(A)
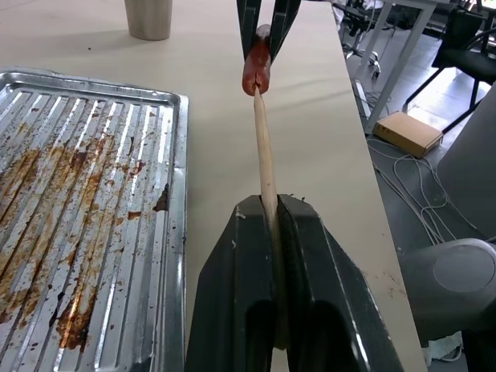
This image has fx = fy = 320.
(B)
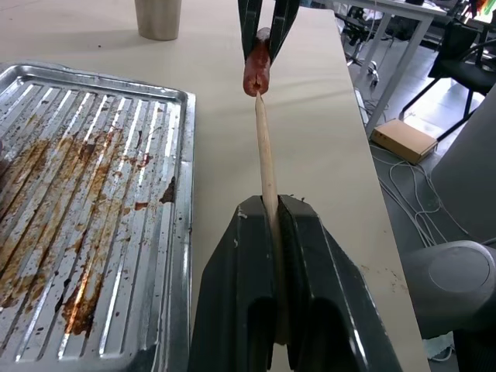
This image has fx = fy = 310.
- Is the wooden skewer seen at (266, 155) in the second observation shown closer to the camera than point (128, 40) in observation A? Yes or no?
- Yes
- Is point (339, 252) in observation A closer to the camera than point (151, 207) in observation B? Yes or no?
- Yes
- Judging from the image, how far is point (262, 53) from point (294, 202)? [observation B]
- 11.9 centimetres
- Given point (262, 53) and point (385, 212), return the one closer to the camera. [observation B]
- Point (262, 53)
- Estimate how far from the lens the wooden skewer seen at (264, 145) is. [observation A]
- 12.9 centimetres
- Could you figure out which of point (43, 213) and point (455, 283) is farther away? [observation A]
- Point (455, 283)
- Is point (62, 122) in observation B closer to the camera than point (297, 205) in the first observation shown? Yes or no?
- No
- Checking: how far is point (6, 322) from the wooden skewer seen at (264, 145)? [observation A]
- 12.1 centimetres
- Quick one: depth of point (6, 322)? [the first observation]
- 11.9 centimetres
